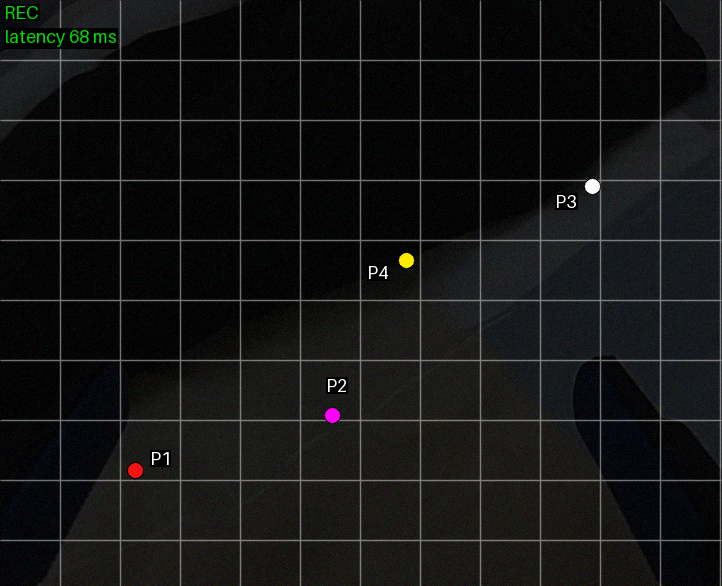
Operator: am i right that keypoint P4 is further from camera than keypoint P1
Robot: Yes.
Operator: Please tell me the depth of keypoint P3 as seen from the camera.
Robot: Looks like 24.8 cm.
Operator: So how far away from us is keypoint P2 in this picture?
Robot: About 22.1 cm.
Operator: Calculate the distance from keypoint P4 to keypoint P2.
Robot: Somewhere around 7.7 cm.
